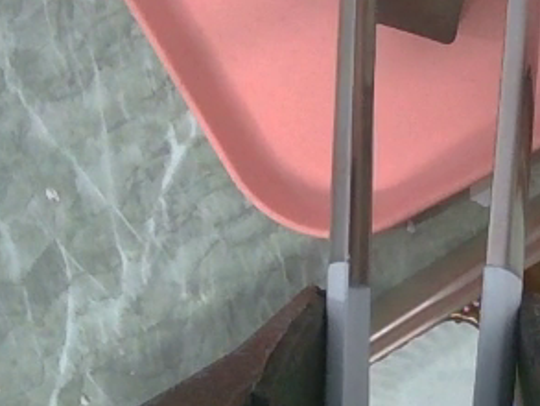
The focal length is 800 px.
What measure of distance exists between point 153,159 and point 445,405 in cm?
11.5

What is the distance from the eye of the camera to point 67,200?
0.270 meters

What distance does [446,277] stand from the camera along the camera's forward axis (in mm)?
191

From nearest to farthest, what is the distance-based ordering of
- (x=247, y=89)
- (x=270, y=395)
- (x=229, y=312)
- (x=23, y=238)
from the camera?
(x=270, y=395)
(x=247, y=89)
(x=229, y=312)
(x=23, y=238)

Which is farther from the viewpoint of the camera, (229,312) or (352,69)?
(229,312)

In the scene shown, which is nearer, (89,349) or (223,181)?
(223,181)

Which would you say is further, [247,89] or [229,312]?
[229,312]

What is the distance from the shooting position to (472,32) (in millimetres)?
209

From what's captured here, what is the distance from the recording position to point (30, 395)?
29.4cm

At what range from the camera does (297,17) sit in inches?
8.89

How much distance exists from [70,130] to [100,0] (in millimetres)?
41

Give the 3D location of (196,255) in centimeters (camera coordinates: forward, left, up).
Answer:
(25.8, 2.1, -1.6)

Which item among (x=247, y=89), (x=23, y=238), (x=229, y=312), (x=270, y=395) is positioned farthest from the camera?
(x=23, y=238)

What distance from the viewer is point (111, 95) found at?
25.6 centimetres

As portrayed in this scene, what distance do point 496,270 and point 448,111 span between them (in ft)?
0.329

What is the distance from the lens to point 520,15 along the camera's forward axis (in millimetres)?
138

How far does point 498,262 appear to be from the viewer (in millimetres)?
125

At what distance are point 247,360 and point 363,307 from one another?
0.028 meters

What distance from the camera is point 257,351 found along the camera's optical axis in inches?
4.41

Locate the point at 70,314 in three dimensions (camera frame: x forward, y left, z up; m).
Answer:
(0.280, 0.062, -0.036)

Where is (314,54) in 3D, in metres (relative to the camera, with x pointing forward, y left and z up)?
(0.226, -0.013, 0.041)

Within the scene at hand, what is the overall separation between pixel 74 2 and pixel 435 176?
0.118m
